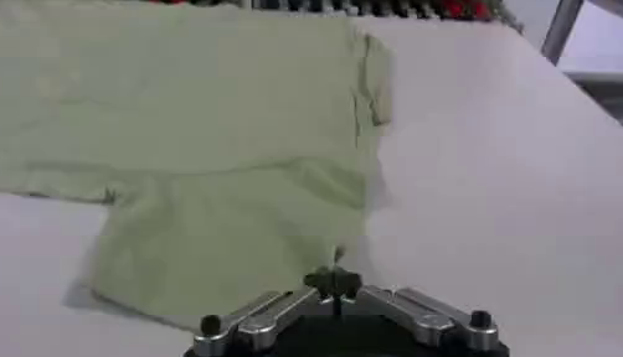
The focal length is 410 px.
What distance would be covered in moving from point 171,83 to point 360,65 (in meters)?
0.222

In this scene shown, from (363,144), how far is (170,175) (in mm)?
165

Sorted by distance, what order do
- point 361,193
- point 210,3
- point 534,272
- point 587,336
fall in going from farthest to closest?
point 210,3 → point 361,193 → point 534,272 → point 587,336

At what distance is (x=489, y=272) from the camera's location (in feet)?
0.847

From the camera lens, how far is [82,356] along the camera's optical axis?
0.667 feet

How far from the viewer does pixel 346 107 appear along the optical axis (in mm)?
422

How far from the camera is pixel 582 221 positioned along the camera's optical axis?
30.0cm

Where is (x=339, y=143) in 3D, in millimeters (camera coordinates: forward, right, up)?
(367, 25, 31)

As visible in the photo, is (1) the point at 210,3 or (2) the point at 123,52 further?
(1) the point at 210,3

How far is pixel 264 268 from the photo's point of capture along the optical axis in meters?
0.251

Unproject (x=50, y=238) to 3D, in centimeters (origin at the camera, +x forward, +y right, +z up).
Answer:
(26.6, -16.8, -3.9)

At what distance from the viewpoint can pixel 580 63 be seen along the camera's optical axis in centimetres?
214.4

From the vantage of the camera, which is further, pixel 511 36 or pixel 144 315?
pixel 511 36

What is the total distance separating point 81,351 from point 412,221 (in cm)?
21.6

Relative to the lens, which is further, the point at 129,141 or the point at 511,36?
the point at 511,36

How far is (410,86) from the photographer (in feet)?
1.554

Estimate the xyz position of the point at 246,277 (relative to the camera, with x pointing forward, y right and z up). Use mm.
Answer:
(246, -39, -59)

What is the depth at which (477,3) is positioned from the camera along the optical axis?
143.7cm

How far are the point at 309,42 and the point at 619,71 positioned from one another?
2.357 m

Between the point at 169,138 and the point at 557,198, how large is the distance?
329 millimetres

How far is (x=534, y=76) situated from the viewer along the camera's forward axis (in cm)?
51.4

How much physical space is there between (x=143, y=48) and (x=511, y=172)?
0.447 metres

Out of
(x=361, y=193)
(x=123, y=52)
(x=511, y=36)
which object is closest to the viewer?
(x=361, y=193)
